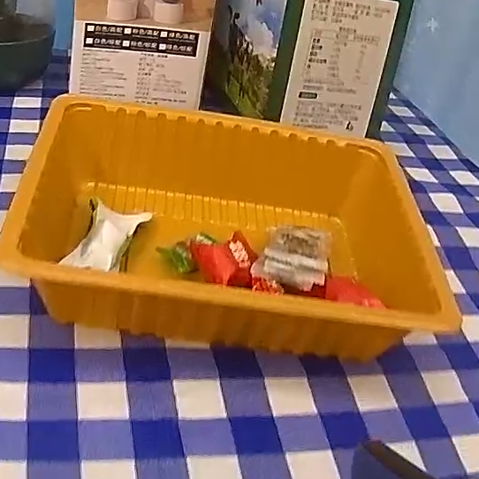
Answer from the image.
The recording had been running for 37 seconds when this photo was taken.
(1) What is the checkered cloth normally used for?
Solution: It is normally used to cover and protect a table.
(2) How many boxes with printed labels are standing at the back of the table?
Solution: There are two boxes standing at the back.
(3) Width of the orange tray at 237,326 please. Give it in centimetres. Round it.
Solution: 27 centimetres
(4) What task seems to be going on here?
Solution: Small wrapped items seem to be getting picked from or placed into a container.
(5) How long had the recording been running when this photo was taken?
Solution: 37 seconds
